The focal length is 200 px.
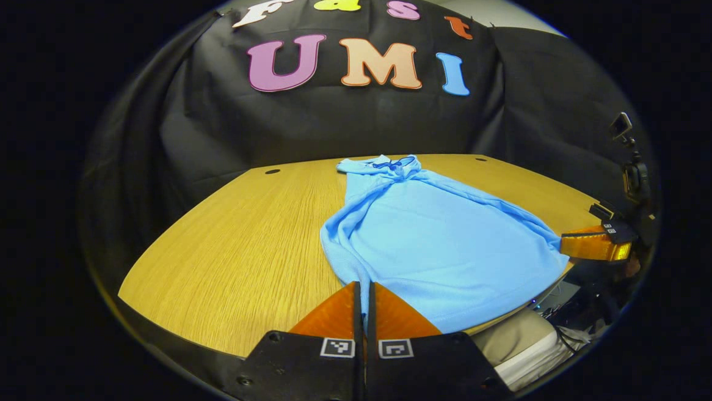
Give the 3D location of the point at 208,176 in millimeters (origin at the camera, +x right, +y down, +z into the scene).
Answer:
(-586, -117, 608)

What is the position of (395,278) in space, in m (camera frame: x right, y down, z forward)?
(0.034, 0.078, 0.158)

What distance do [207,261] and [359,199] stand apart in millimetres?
246

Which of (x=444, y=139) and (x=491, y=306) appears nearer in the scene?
(x=491, y=306)

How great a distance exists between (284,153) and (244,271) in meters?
0.597

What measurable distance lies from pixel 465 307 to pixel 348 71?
820 mm

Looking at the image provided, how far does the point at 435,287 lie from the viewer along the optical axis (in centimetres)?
14.1

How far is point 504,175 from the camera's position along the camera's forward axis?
1.529 feet

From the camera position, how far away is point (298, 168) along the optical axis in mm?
615

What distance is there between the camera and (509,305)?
10.3cm

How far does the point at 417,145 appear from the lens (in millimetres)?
753

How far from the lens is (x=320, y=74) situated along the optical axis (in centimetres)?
58.1

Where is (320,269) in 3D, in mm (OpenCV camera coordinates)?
(-38, 79, 187)

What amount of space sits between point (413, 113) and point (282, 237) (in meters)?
0.722

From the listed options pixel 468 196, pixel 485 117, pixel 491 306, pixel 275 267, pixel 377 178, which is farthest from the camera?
pixel 485 117

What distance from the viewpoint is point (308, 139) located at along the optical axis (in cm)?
67.5

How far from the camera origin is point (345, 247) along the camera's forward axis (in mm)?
202

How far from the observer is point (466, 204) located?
293mm

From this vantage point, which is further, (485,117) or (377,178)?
(485,117)

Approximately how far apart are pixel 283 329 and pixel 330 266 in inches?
3.59

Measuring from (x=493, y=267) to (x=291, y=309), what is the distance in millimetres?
203

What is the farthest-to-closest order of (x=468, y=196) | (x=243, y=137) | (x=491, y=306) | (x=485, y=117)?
1. (x=485, y=117)
2. (x=243, y=137)
3. (x=468, y=196)
4. (x=491, y=306)
